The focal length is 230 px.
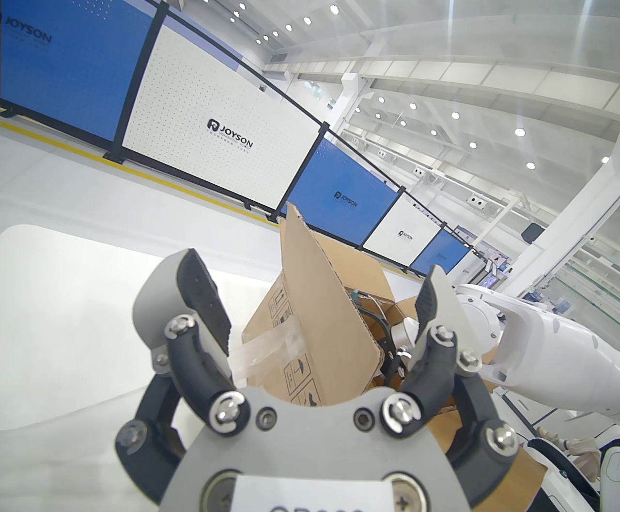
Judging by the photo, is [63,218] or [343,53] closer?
[63,218]

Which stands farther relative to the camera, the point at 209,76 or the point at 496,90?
the point at 496,90

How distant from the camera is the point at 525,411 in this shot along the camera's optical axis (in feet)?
7.08

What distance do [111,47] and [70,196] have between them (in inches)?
41.88

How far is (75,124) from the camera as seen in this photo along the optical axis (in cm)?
156.6

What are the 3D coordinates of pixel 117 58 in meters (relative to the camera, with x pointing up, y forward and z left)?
(1.348, 1.432, 1.360)

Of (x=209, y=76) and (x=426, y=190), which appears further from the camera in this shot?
(x=426, y=190)

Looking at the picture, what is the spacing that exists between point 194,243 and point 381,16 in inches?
379.01

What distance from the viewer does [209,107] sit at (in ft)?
5.95

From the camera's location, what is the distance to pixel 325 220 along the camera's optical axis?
2.96 metres

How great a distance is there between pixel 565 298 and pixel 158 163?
9.48 meters

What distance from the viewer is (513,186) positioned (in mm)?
7630

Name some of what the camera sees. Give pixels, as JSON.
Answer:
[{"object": "box", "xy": [320, 311]}]

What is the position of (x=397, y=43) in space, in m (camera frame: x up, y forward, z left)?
(7.273, 7.456, -2.747)

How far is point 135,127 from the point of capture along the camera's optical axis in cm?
171.5

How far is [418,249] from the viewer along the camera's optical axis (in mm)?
4085

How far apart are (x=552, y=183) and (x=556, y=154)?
89.4 cm

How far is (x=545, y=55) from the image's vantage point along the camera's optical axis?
493.3cm
